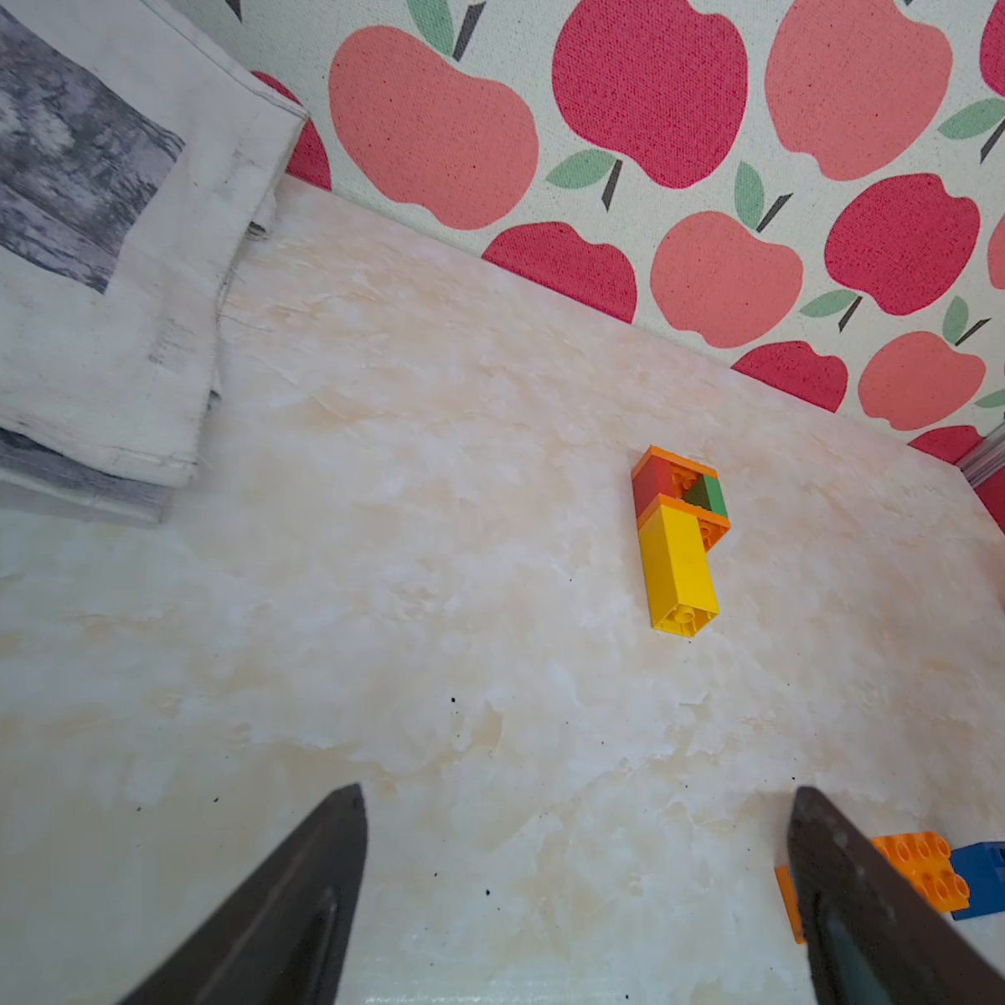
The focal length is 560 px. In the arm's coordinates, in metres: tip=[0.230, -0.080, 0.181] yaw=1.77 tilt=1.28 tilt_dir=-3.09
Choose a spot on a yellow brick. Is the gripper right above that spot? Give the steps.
Yellow brick: pixel (680, 588)
Spot straight below the gripper: (359, 958)
Gap right in the picture: about 0.147 m
Gap up in the picture: about 0.181 m
Picture right, in the arm's axes = (cos(yaw), sin(yaw)) = (cos(1.77), sin(1.77)) = (-0.198, 0.980)
Picture up, in the arm's axes = (-sin(yaw), cos(yaw)) = (-0.980, -0.198)
Move = gap right * picture right + gap up * picture up = 0.147 * (-0.198, 0.980) + 0.181 * (-0.980, -0.198) = (-0.206, 0.108) m
Goal = tip + move = (0.230, -0.080) + (-0.206, 0.108) = (0.024, 0.028) m
Length of the move = sqrt((-0.206)^2 + 0.108^2) = 0.233 m
Lined up (within 0.02 m)? 0.233 >= 0.02, so no
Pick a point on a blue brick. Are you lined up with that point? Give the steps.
Blue brick: pixel (986, 863)
Spot straight below the gripper: (359, 958)
Gap right in the picture: about 0.340 m
Gap up in the picture: about 0.055 m
Picture right, in the arm's axes = (cos(yaw), sin(yaw)) = (cos(1.77), sin(1.77)) = (-0.198, 0.980)
Picture up, in the arm's axes = (-sin(yaw), cos(yaw)) = (-0.980, -0.198)
Move = gap right * picture right + gap up * picture up = 0.340 * (-0.198, 0.980) + 0.055 * (-0.980, -0.198) = (-0.121, 0.322) m
Goal = tip + move = (0.230, -0.080) + (-0.121, 0.322) = (0.109, 0.242) m
Length of the move = sqrt((-0.121)^2 + 0.322^2) = 0.344 m
Lined up (within 0.02 m)? 0.344 >= 0.02, so no
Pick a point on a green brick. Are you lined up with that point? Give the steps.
Green brick: pixel (702, 497)
Spot straight below the gripper: (359, 958)
Gap right in the picture: about 0.187 m
Gap up in the picture: about 0.280 m
Picture right, in the arm's axes = (cos(yaw), sin(yaw)) = (cos(1.77), sin(1.77)) = (-0.198, 0.980)
Picture up, in the arm's axes = (-sin(yaw), cos(yaw)) = (-0.980, -0.198)
Move = gap right * picture right + gap up * picture up = 0.187 * (-0.198, 0.980) + 0.280 * (-0.980, -0.198) = (-0.311, 0.128) m
Goal = tip + move = (0.230, -0.080) + (-0.311, 0.128) = (-0.081, 0.048) m
Length of the move = sqrt((-0.311)^2 + 0.128^2) = 0.336 m
Lined up (within 0.02 m)? 0.336 >= 0.02, so no
